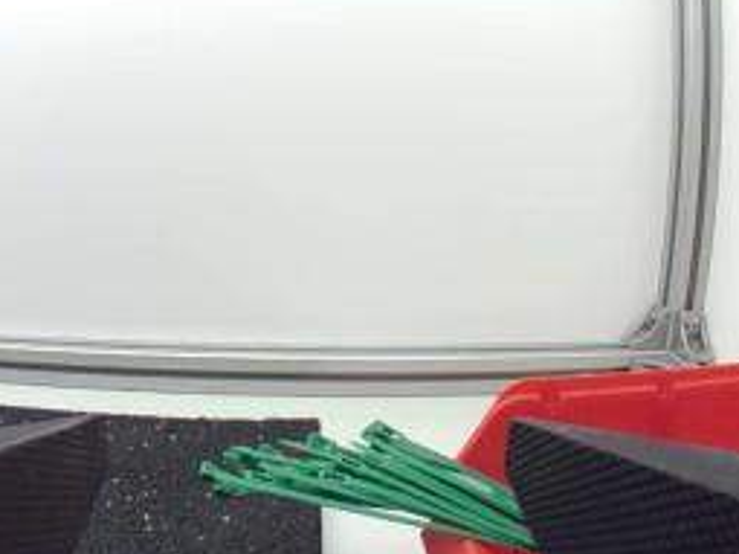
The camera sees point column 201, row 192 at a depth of 60.4 cm.
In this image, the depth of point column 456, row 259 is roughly 63.9 cm.
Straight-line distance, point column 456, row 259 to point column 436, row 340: 8.4 cm.
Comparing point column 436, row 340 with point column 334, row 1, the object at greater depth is point column 436, row 340.
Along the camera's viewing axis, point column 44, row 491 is 7.9 cm out.
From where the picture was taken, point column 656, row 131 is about 62.4 cm away.
